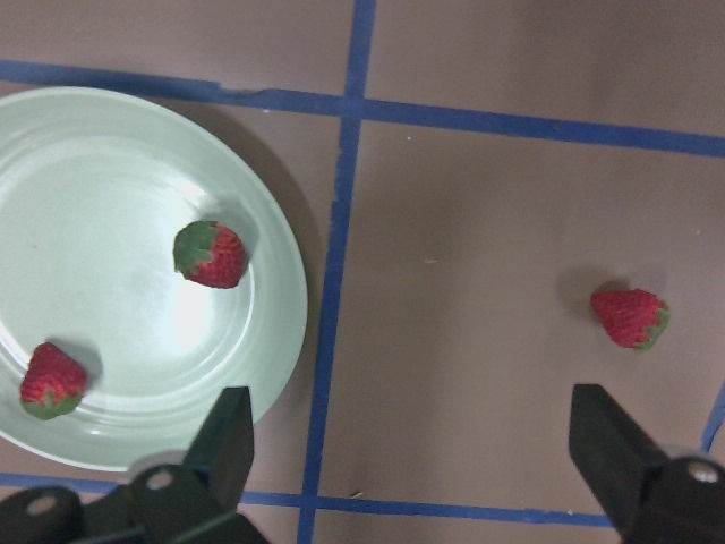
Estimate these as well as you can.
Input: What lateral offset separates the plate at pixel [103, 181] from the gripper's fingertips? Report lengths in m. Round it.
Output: 0.14 m left
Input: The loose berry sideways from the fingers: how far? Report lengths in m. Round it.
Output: 0.12 m right
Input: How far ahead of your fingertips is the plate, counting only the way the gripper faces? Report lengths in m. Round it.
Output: 0.11 m
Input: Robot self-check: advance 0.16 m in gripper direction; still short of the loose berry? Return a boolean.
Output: false
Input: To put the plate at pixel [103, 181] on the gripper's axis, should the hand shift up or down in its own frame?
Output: up
